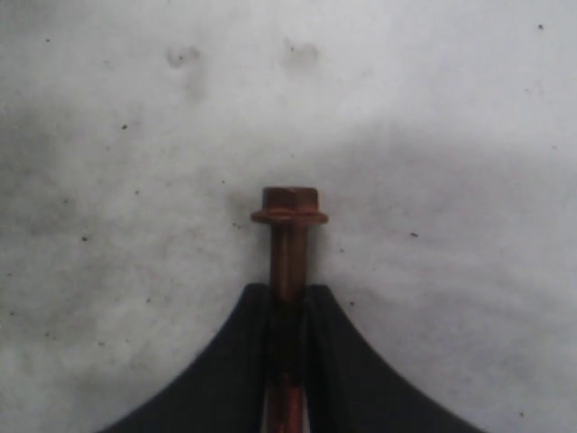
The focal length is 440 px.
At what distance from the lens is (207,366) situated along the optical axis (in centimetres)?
7.8

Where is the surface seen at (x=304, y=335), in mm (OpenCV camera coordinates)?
(4, 34, 109)

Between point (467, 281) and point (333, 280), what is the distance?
3.6 cm

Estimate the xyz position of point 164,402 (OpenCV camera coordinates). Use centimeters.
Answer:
(-1.9, 3.1, 6.7)

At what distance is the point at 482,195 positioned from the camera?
0.119 metres

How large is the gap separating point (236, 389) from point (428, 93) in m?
0.089

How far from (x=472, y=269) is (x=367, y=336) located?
33 mm

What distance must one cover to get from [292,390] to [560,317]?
7.4 centimetres

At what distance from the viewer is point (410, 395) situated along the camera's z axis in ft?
0.232

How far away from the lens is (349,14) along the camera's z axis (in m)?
0.117

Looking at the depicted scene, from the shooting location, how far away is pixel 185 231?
0.376ft

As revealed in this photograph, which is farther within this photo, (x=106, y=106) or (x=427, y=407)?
(x=106, y=106)

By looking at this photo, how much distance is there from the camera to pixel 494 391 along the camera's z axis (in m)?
0.117

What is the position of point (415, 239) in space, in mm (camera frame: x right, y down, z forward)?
(33, 11, 117)

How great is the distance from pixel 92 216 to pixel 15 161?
23 mm

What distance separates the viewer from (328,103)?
0.118m

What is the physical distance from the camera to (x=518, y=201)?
12.0cm

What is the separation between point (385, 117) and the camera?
119 millimetres
